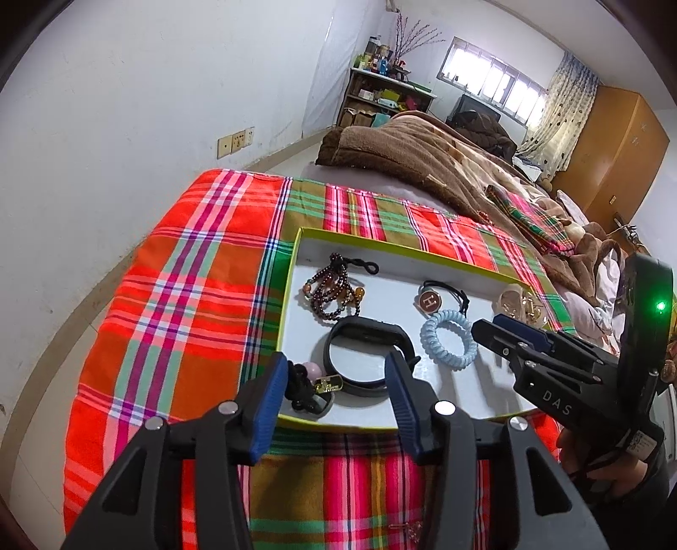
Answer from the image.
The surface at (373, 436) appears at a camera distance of 5.7 in.
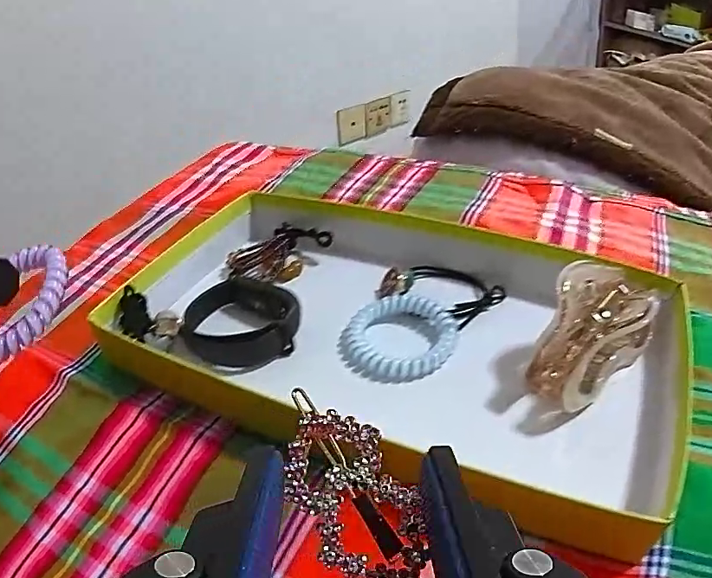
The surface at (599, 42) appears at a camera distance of 78.4 in.
